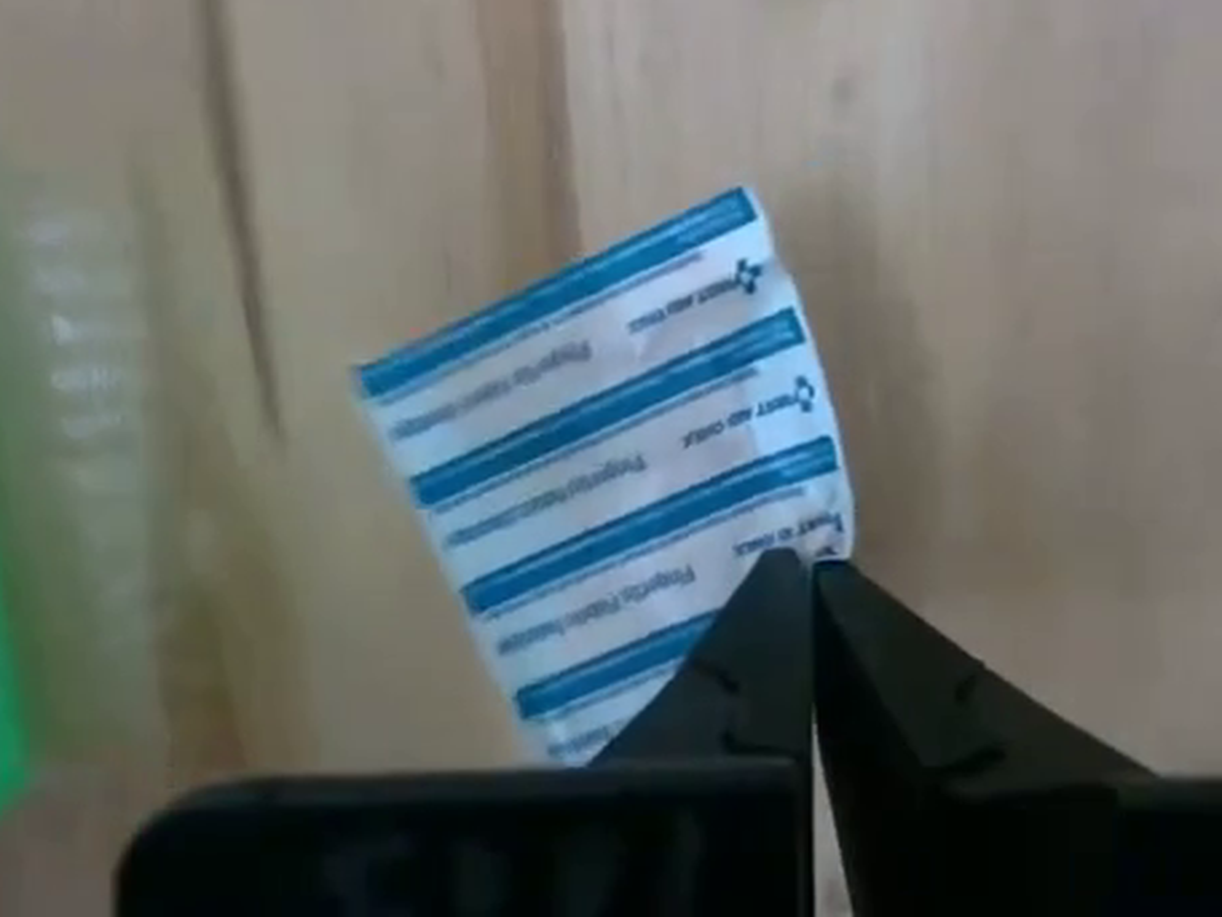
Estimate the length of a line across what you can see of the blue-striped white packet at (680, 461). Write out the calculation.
Physical size ~ 5.6 cm
Opposite edges: (449, 573), (826, 392)
Size in the image = sqrt((826 - 449)**2 + (573 - 392)**2) = 418 px
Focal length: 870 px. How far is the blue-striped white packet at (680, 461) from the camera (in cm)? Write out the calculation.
Depth = focal length * physical size / size in the image = 870 * 5.6 / 418 = 11.7 cm
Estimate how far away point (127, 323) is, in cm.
11.5
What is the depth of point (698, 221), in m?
0.10
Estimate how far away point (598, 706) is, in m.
0.12
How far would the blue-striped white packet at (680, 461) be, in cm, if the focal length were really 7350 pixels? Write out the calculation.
Depth = focal length * physical size / size in the image = 7350 * 5.6 / 418 = 98.5 cm
